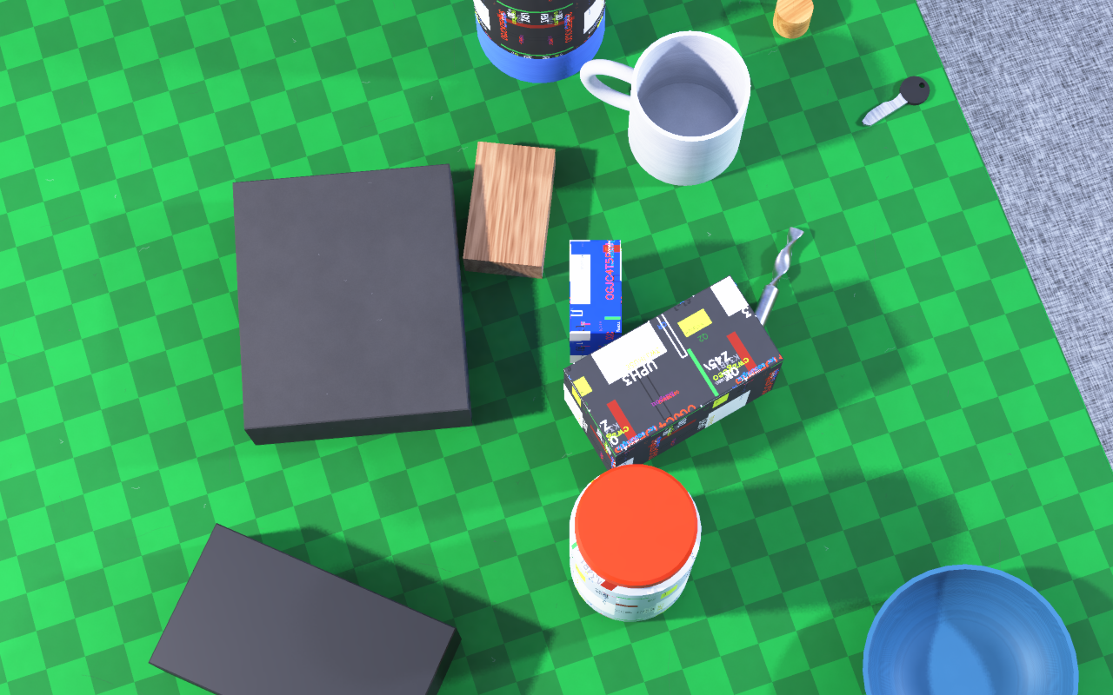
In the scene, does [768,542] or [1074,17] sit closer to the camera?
[768,542]

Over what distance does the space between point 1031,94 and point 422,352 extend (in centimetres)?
125.7

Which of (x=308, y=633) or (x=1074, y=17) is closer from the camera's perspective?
(x=308, y=633)

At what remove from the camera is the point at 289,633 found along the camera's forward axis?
1.168 meters

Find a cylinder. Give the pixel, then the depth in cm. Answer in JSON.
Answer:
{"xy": [792, 17], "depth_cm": 130.7}

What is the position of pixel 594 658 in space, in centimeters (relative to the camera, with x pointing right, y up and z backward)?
(2.4, -19.5, -121.8)

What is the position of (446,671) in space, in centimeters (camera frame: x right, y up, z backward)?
(-6.8, -20.1, -121.0)

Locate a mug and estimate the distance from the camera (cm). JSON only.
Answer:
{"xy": [680, 102], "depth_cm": 131.3}

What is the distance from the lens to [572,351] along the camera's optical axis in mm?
1241

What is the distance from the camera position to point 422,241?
124.4 cm

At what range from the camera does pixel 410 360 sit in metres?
1.223

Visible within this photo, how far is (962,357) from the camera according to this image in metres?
1.268

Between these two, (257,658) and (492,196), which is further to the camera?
(492,196)

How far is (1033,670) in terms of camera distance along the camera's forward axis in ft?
3.950

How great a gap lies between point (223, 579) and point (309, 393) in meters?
0.127

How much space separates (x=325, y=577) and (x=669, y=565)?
22.0cm

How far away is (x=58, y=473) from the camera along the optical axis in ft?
4.111

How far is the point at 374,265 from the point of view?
4.068 ft

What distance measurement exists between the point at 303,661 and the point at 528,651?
14.5 centimetres
